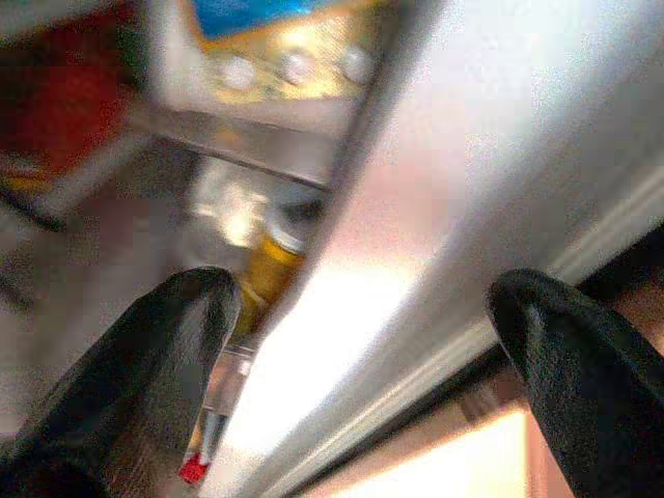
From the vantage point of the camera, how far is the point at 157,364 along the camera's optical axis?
6.4cm

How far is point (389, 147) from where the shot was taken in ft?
0.276

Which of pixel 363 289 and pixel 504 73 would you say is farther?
pixel 363 289

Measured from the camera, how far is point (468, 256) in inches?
3.85

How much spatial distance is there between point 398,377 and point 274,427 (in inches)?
3.35

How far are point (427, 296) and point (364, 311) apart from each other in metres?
0.017

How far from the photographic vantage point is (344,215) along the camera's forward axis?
0.097 metres

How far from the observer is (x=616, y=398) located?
0.215 ft

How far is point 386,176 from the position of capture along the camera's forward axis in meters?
0.088

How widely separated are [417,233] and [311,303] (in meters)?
0.040

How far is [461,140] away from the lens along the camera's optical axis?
0.258 feet

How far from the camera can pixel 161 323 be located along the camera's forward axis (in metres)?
0.070

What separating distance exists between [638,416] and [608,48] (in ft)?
0.187

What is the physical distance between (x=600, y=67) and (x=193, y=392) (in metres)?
0.092

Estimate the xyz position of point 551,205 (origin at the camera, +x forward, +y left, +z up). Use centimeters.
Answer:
(8.8, -4.6, 0.8)

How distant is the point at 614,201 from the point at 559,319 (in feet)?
0.093

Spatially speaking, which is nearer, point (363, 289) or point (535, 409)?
point (535, 409)

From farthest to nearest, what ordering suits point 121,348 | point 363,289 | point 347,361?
1. point 347,361
2. point 363,289
3. point 121,348

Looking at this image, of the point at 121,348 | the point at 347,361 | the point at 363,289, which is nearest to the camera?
the point at 121,348

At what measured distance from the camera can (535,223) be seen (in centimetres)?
9.1

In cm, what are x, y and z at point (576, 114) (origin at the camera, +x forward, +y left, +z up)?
(7.3, -4.3, 2.3)

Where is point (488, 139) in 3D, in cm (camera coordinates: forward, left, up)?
(7.7, -2.9, 2.0)
